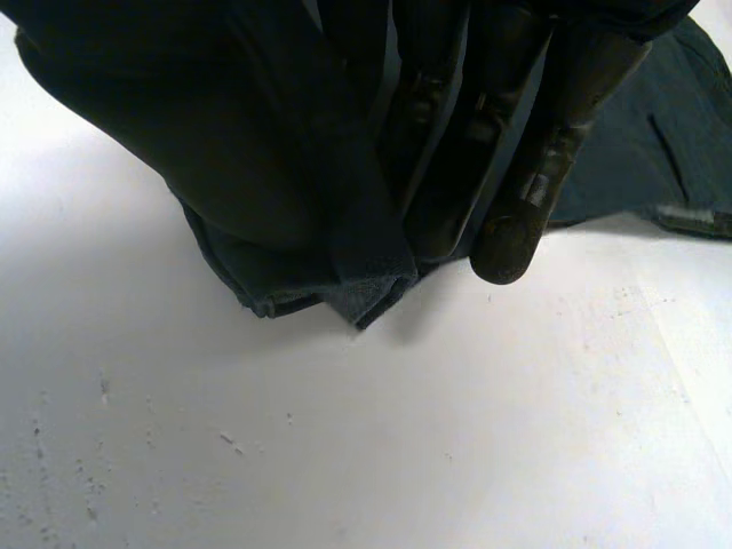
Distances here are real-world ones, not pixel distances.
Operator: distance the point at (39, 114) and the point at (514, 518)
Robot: 0.18 m
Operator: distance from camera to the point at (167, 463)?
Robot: 0.11 m
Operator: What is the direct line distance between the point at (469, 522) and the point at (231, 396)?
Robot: 0.08 m
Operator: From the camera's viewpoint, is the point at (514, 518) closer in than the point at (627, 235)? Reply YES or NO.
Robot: YES
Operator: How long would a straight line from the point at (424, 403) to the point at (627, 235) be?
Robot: 0.16 m
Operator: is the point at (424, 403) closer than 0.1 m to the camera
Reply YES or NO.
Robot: NO
